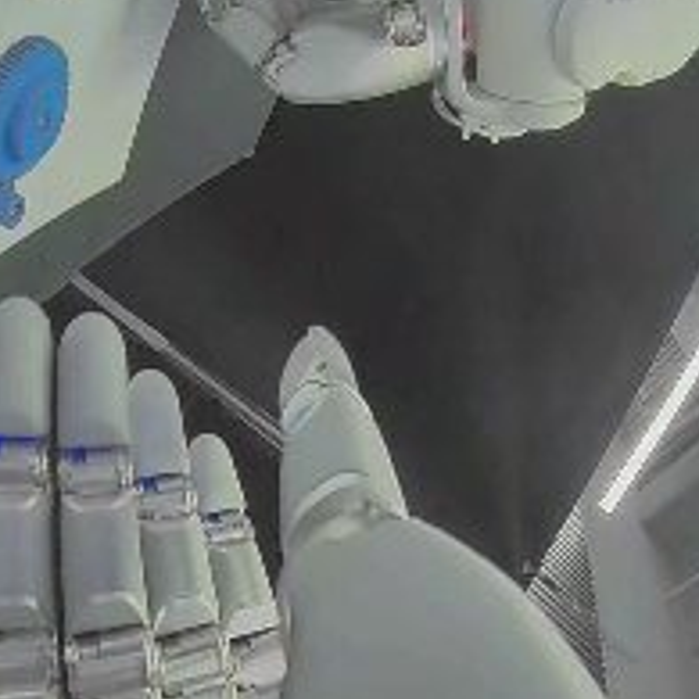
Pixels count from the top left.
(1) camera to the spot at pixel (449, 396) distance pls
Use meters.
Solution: 1.224 meters
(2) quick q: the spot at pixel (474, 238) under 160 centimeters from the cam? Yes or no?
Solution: yes
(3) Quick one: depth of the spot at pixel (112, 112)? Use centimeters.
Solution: 32.4 centimeters
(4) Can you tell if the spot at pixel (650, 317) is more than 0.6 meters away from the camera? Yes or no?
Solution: yes
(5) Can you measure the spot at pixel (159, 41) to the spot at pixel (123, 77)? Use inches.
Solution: 1.5 inches
